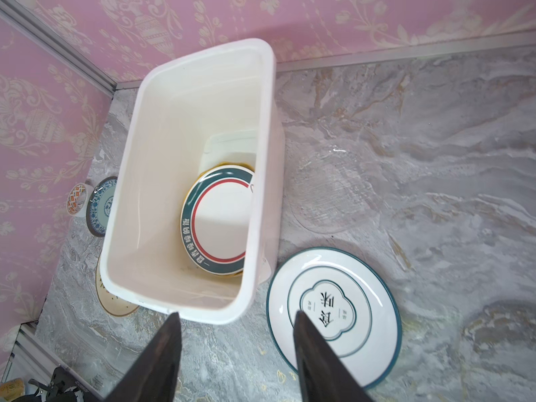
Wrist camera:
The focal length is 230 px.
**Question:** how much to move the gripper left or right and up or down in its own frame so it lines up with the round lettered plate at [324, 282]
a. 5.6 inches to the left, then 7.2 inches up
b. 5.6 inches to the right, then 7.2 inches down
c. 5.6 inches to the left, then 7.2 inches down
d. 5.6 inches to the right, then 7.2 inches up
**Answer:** b

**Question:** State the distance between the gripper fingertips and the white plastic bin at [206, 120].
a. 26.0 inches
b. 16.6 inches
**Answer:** b

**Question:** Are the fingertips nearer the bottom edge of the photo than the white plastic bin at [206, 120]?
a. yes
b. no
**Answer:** a

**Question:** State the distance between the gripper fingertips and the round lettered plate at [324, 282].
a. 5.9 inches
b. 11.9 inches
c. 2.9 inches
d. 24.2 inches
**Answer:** b

